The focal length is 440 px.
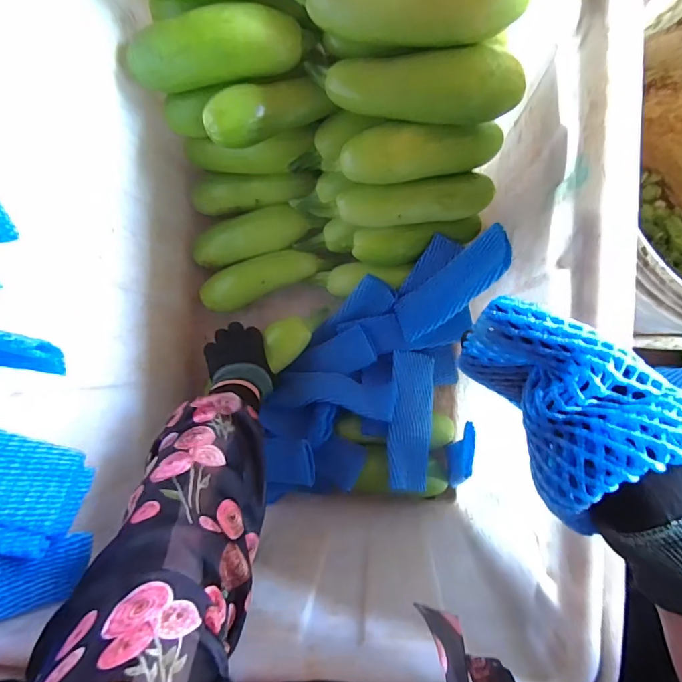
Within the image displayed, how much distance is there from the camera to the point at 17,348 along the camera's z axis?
285 millimetres

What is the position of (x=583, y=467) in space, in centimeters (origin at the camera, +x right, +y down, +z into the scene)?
(10.8, 5.7, 19.3)

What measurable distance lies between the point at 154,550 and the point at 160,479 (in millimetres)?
75

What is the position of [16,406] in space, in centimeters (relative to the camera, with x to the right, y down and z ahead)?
(-27.3, 5.5, 36.6)

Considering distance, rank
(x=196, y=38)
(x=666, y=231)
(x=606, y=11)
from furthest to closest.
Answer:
(x=666, y=231) > (x=196, y=38) > (x=606, y=11)

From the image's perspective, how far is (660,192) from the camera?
0.621 metres

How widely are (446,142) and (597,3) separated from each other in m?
0.180

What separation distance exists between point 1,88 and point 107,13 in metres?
0.175

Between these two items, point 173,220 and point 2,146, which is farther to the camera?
point 173,220

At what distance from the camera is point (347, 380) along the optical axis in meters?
0.607

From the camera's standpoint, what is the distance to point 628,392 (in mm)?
200

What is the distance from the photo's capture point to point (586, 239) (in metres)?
0.300

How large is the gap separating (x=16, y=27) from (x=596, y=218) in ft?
1.582

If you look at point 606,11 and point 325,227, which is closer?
point 606,11

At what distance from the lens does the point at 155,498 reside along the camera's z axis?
0.334 meters

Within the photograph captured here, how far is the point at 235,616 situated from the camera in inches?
12.58

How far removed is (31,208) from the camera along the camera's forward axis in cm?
38.9

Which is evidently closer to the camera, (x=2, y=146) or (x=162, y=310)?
(x=2, y=146)

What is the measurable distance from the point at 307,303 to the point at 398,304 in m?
0.159

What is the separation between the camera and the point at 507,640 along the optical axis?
0.332 metres

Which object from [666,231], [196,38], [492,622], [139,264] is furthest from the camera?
[666,231]

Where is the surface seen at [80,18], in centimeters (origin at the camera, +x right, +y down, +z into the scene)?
(-25.2, -31.2, 42.7)

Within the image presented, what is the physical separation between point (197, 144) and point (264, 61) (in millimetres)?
151
